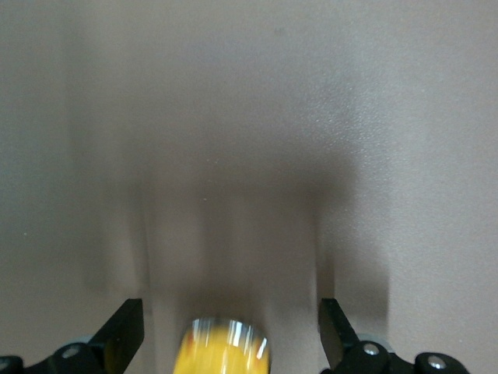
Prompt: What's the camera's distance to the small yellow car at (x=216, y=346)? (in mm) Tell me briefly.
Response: The depth is 142 mm.

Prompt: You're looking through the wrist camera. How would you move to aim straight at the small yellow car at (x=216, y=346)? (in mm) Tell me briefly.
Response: 6 mm to the left and 9 mm down, then it's aligned.

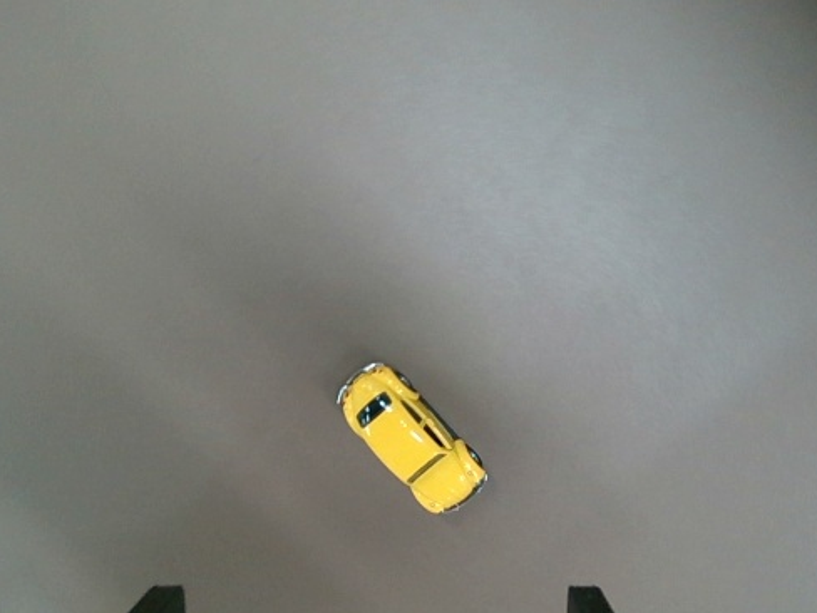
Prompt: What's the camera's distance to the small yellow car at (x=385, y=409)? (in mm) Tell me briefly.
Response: The depth is 401 mm.

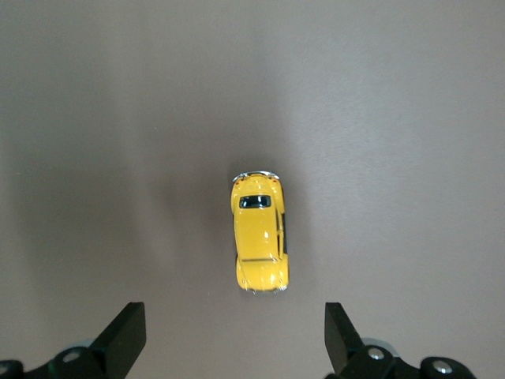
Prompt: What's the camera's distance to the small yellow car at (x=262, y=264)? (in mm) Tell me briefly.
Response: The depth is 255 mm.

